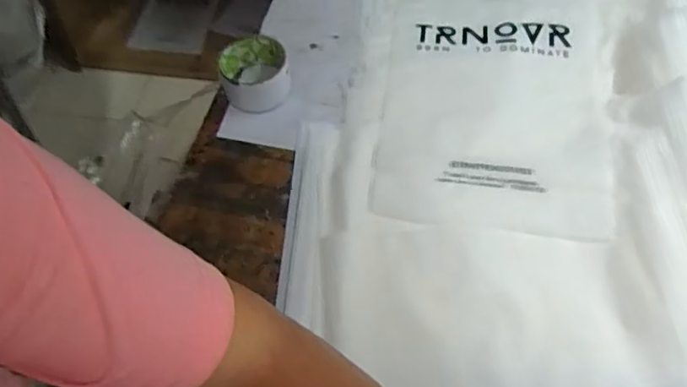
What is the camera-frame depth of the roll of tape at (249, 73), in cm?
63.6
